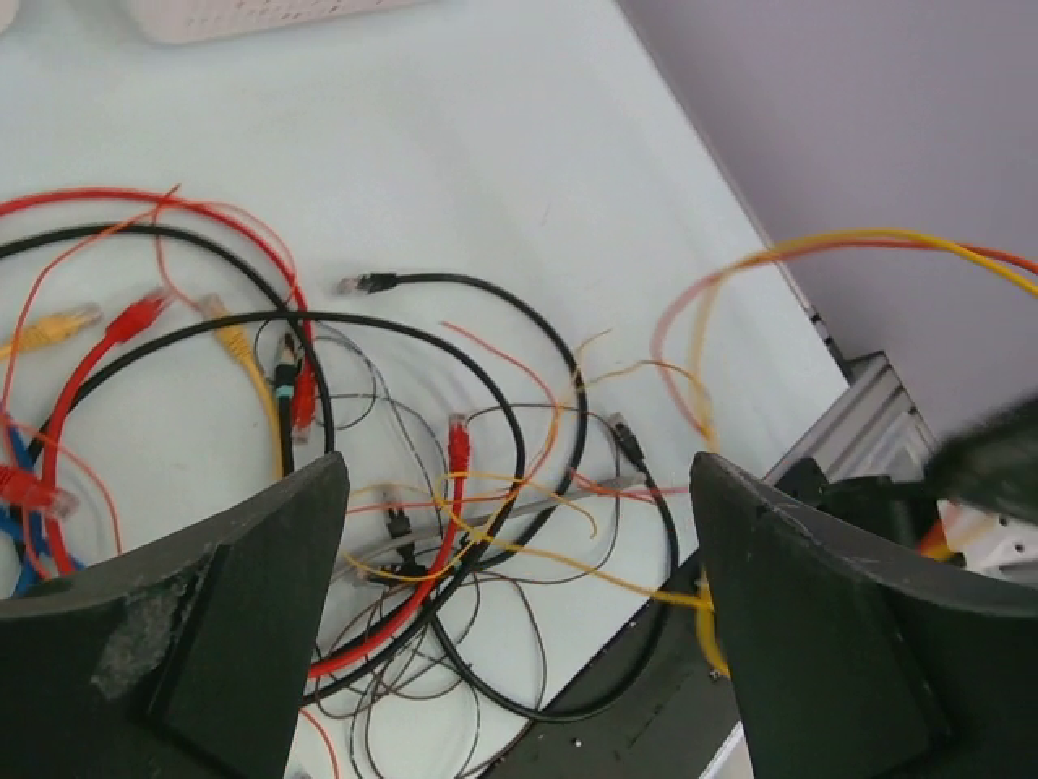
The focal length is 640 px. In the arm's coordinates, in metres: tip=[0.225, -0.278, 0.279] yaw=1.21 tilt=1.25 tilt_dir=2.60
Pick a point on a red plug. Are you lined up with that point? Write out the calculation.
Red plug: at (138, 315)
Going straight down, the gripper lands at: (308, 552)
Offset right in the picture ≈ -0.108 m
Offset up in the picture ≈ 0.125 m
Picture right, in the arm's axes = (cos(yaw), sin(yaw)) = (cos(1.21), sin(1.21)) = (0.353, 0.936)
Picture up, in the arm's axes = (-sin(yaw), cos(yaw)) = (-0.936, 0.353)
Move = offset right × picture right + offset up × picture up = -0.108 × (0.353, 0.936) + 0.125 × (-0.936, 0.353) = (-0.155, -0.057) m
Target = tip + move = (0.225, -0.278) + (-0.155, -0.057) = (0.070, -0.335) m
Distance to move = √((-0.155)² + (-0.057)²) = 0.165 m
Lined up (within 0.02 m)? 0.165 ≥ 0.02, so no
